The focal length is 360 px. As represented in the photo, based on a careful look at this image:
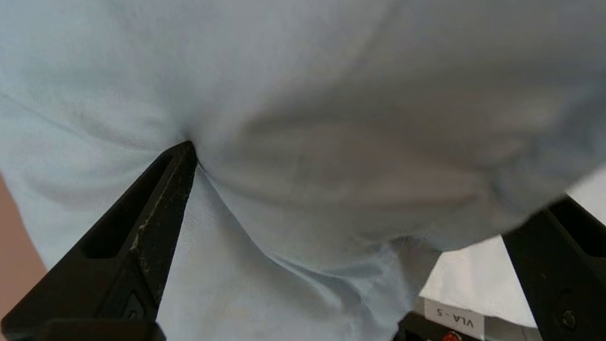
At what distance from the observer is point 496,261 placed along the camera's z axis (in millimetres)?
206

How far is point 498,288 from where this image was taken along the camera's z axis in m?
0.213

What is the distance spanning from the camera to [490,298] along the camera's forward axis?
0.724 feet

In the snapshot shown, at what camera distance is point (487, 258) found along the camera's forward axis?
209mm

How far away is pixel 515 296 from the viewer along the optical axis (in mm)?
209

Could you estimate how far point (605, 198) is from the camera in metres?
0.159
